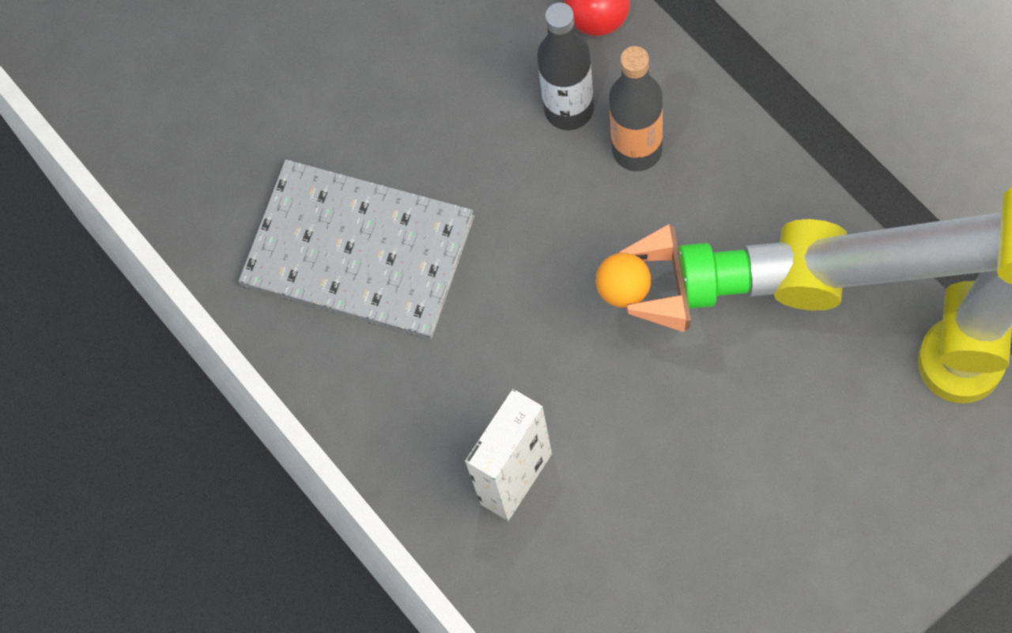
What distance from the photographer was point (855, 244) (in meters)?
2.007

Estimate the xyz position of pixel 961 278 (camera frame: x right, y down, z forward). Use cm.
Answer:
(71.3, -5.9, 302.6)

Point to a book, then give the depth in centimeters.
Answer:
[357, 249], 226.2 centimeters

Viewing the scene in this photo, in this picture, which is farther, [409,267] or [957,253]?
[409,267]

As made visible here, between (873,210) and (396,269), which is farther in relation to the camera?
(873,210)

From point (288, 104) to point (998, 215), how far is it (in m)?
0.911

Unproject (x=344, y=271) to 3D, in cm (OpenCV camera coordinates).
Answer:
(-18.8, -5.2, 225.4)

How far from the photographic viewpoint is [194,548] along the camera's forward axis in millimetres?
2973

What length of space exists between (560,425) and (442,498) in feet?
0.516

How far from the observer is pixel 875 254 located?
77.76 inches

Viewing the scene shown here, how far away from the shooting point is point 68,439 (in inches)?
120.02

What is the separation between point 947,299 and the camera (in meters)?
2.065

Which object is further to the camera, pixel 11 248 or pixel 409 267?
pixel 11 248

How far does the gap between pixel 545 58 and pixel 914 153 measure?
984 millimetres

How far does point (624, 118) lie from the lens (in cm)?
215.9

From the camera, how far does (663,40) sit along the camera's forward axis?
234.3cm

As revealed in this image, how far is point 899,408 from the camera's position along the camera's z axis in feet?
7.109

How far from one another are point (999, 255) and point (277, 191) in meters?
0.887
